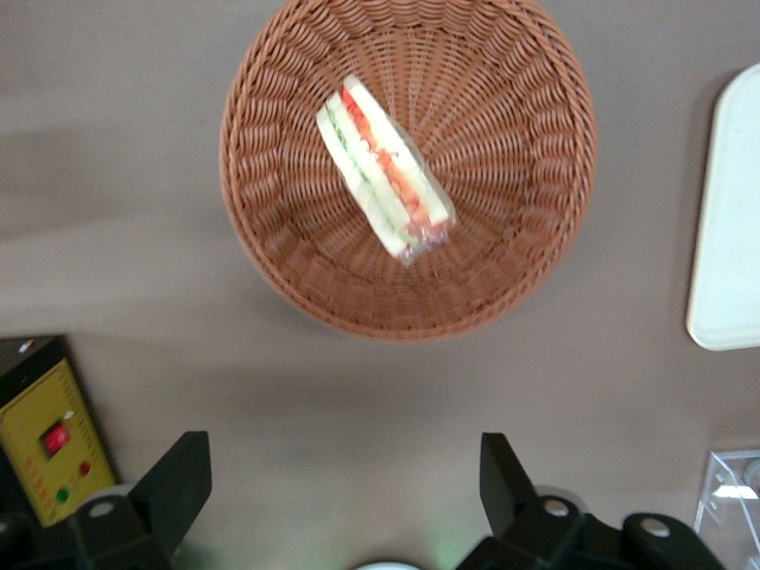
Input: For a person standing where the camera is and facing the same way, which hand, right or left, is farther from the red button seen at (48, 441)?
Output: right
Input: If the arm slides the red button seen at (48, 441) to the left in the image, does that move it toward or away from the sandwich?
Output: away from
